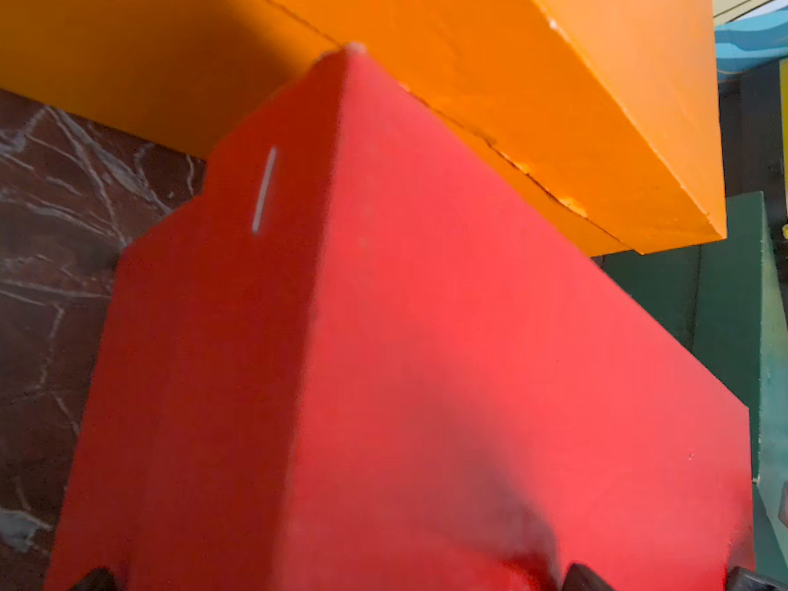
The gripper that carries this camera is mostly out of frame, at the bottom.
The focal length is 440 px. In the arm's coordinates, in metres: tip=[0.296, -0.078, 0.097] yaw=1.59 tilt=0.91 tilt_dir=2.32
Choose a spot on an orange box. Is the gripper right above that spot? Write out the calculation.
Orange box: at (550, 43)
Where the gripper would land: (337, 585)
Gap right in the picture: about 0.036 m
Gap up in the picture: about 0.115 m
Picture right, in the arm's axes = (cos(yaw), sin(yaw)) = (cos(1.59), sin(1.59)) = (-0.019, 1.000)
Picture up, in the arm's axes = (-sin(yaw), cos(yaw)) = (-1.000, -0.019)
Move = gap right * picture right + gap up * picture up = 0.036 * (-0.019, 1.000) + 0.115 * (-1.000, -0.019) = (-0.116, 0.034) m
Goal = tip + move = (0.296, -0.078) + (-0.116, 0.034) = (0.180, -0.044) m
Length of the move = sqrt((-0.116)^2 + 0.034^2) = 0.121 m
Lined up (within 0.02 m)? 0.121 >= 0.02, so no
